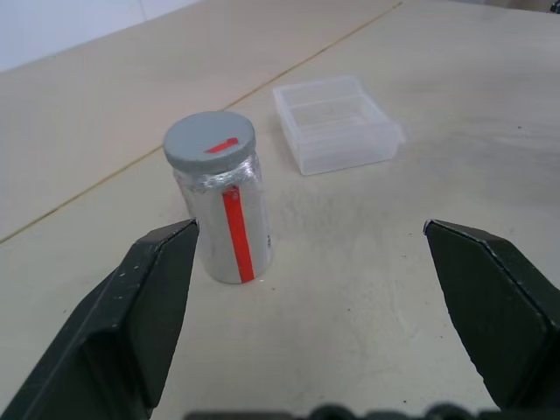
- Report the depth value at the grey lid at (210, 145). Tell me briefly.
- It's about 17.5 cm away.
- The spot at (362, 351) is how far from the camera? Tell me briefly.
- Around 19.8 cm.
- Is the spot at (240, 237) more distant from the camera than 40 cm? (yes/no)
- No
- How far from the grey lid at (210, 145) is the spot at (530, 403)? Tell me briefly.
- roughly 15.5 cm
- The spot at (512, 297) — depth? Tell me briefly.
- About 6.6 cm from the camera.
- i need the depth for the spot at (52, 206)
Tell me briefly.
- Around 31.0 cm.
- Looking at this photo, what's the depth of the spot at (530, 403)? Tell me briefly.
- Its depth is about 6.4 cm.
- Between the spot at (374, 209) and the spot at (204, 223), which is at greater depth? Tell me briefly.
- I think the spot at (374, 209).
